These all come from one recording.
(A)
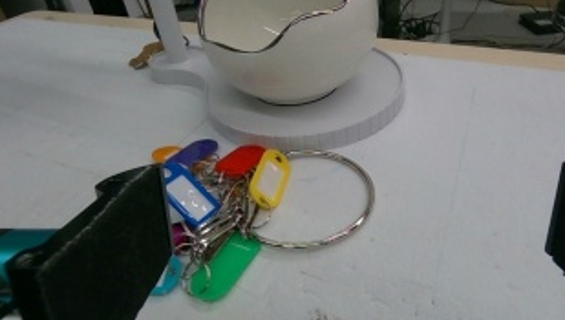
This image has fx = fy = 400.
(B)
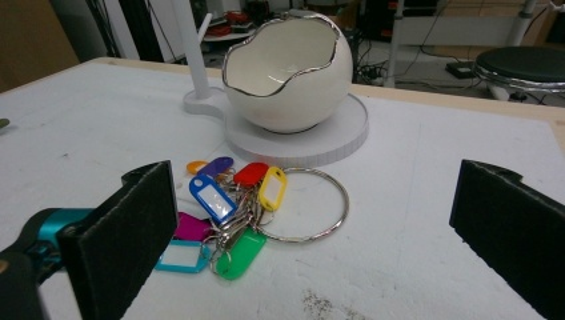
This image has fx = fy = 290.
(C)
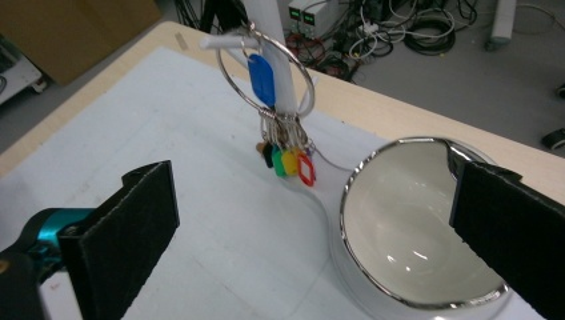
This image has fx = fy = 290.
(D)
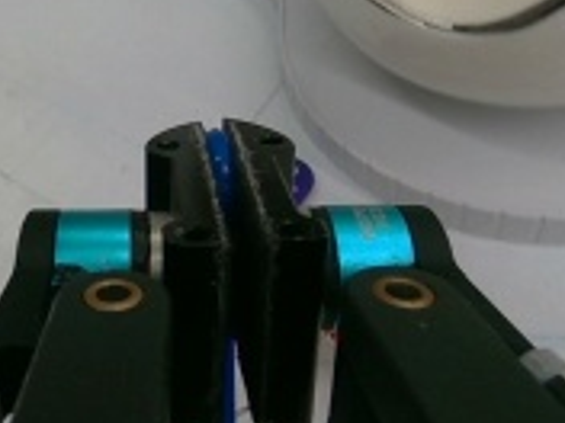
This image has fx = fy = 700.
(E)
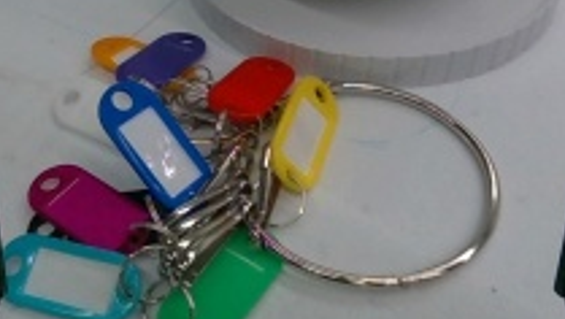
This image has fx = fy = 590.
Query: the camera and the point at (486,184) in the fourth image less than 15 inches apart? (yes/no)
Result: Yes
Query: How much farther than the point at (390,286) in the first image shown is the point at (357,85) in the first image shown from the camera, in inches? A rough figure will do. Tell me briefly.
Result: 5 inches.
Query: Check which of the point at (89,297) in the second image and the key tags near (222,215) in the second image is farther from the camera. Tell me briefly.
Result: The key tags near (222,215) in the second image, I'd say.
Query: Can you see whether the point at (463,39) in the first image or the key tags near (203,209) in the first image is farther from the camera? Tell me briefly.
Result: The point at (463,39) in the first image is farther.
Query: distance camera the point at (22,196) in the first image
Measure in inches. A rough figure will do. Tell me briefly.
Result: Looks like 11 inches.
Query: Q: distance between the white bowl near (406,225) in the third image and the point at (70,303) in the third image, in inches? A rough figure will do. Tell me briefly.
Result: Roughly 15 inches in a straight line.
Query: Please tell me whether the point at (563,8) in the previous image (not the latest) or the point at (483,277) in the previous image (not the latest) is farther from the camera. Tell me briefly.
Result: The point at (483,277) in the previous image (not the latest) is the farther one.
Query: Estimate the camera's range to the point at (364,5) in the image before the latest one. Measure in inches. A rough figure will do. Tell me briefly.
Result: Estimated at 7 inches.
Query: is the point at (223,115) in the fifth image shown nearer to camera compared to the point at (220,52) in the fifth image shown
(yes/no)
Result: Yes
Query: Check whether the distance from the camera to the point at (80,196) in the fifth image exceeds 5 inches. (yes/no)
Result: Yes
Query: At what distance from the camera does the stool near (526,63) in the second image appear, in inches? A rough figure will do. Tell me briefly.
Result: 35 inches, roughly.
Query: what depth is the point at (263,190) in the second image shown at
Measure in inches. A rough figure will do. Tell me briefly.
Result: The depth is 10 inches.
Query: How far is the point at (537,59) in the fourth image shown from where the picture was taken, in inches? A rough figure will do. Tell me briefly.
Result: 7 inches or so.
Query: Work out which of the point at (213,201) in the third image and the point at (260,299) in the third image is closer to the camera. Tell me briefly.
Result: Going with the point at (260,299) in the third image.
